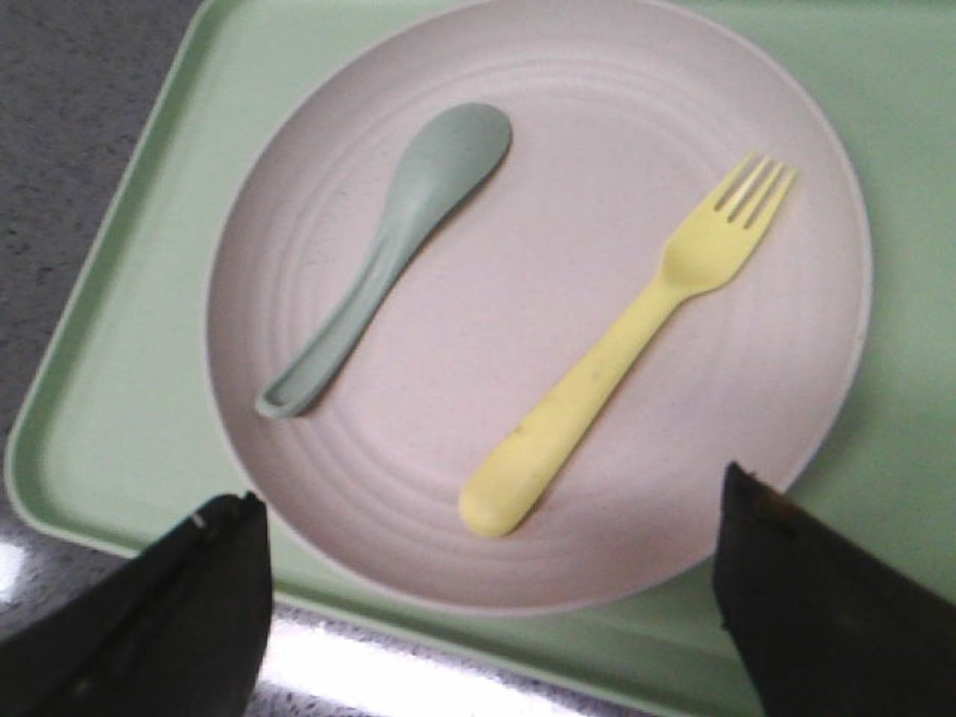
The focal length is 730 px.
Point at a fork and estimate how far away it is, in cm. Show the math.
Pixel: (722, 232)
Endpoints: (467, 526), (782, 164)
Apparent span = sqrt((782 - 467)^2 + (526 - 164)^2) = 480 px
Actual span: about 16.4 cm
Distance from the camera = focal length * actual span / apparent span = 730 * 16.4 / 480 = 24.9 cm
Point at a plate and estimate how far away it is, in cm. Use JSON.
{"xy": [635, 100], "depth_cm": 28.2}
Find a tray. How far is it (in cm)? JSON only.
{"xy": [117, 451], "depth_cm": 29.3}
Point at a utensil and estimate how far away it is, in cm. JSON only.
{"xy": [459, 148], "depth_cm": 28.2}
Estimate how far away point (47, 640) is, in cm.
7.5
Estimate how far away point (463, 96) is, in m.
0.298
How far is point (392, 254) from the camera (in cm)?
28.0
